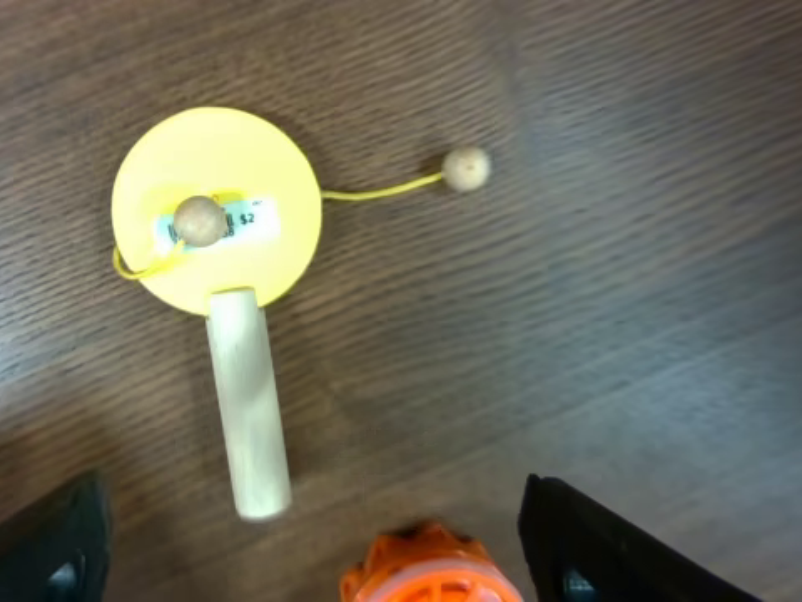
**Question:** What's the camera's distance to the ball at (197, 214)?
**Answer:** About 124 millimetres

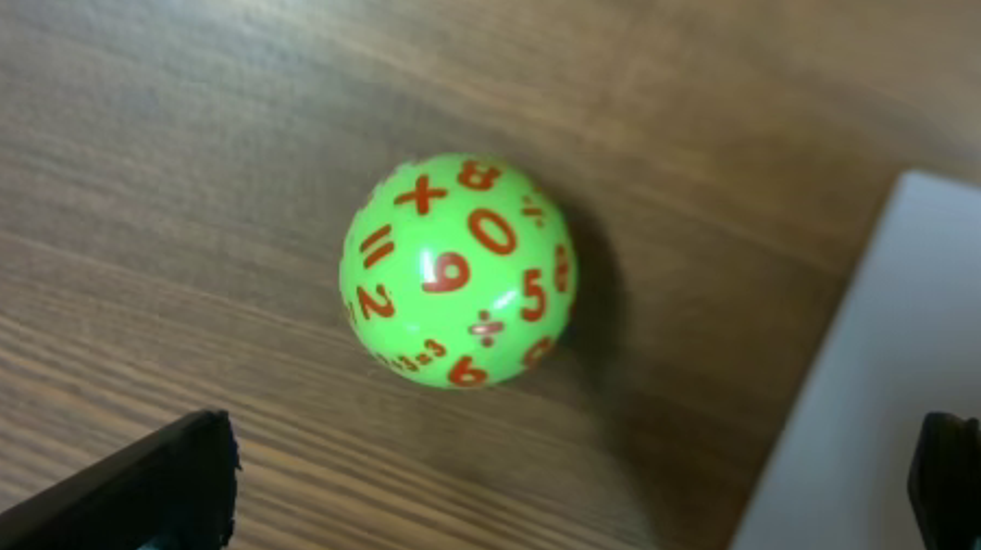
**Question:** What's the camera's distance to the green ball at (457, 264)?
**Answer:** About 173 millimetres

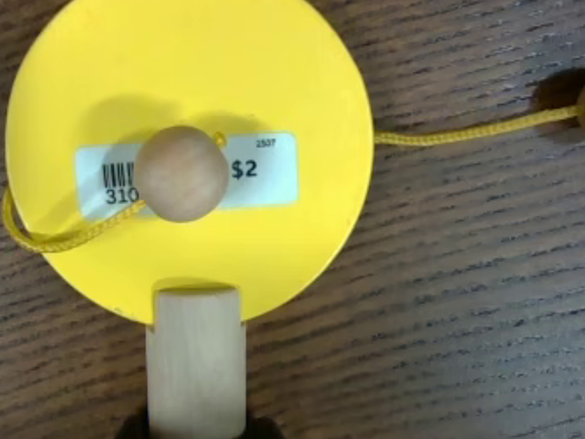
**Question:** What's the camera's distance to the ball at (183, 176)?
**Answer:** About 69 millimetres

